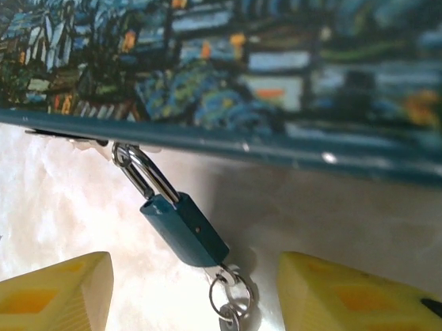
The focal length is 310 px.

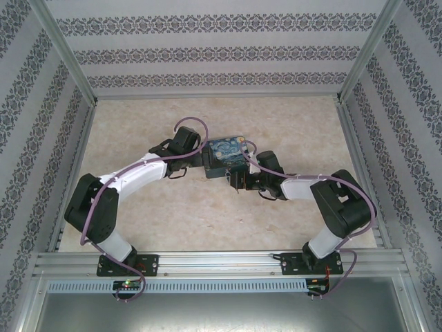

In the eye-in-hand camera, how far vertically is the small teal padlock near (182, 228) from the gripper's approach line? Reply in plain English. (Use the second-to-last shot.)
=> About 0.009 meters up.
